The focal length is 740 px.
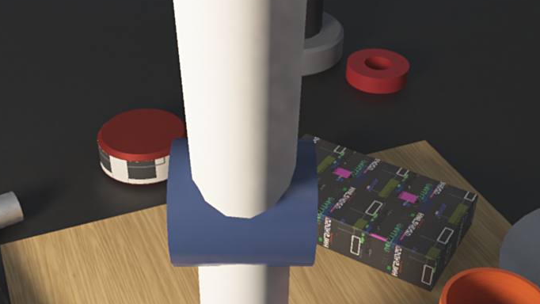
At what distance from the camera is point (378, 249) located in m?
0.588

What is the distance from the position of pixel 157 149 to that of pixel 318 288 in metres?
0.202

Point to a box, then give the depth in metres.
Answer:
(389, 214), 0.604 metres

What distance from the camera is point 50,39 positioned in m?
0.922

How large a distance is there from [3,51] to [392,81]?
0.463 m

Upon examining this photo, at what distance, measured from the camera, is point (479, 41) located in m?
0.938

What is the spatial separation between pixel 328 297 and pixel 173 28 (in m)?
0.496

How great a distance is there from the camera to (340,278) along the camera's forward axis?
23.34 inches

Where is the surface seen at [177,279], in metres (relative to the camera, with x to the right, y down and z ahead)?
(-0.074, 0.101, 0.590)

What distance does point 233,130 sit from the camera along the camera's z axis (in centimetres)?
29.2

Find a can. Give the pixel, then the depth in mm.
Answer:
[139,145], 680 mm

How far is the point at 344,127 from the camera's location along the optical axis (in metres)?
0.772

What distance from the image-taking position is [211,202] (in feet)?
1.101

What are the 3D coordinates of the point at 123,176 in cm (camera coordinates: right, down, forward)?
(-13.4, 2.3, 68.1)

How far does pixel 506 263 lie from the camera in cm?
57.7
